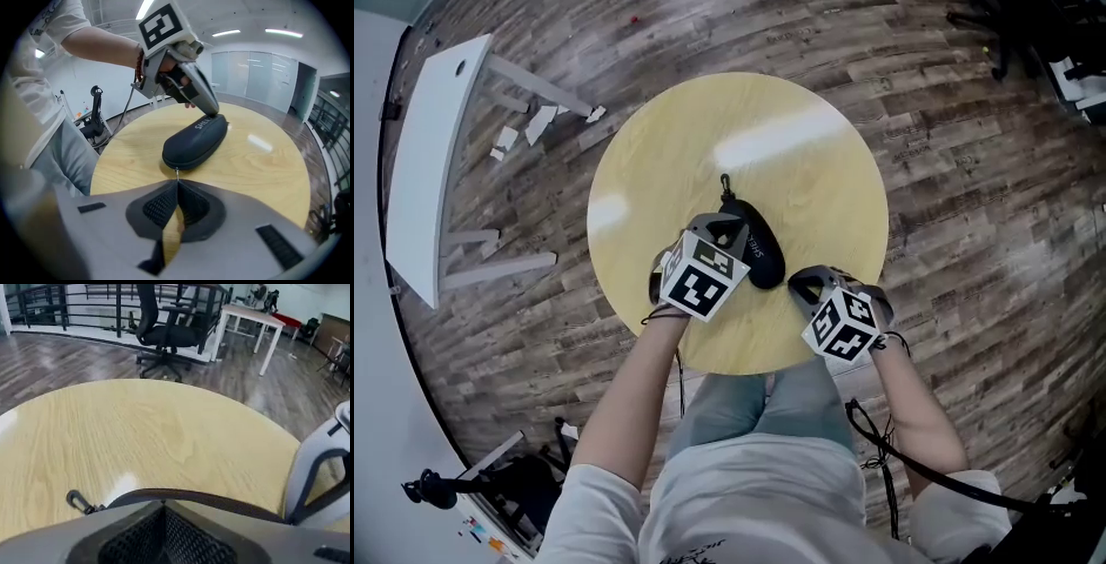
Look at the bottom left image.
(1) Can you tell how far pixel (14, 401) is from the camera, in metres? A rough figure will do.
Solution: 1.24 m
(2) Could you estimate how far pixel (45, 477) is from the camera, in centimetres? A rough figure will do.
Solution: 16 cm
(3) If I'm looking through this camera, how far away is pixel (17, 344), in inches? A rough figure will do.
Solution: 89 in
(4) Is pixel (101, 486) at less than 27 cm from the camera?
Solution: yes
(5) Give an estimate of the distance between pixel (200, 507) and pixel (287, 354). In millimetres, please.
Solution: 4419 mm
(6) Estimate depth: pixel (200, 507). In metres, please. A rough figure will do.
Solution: 0.10 m
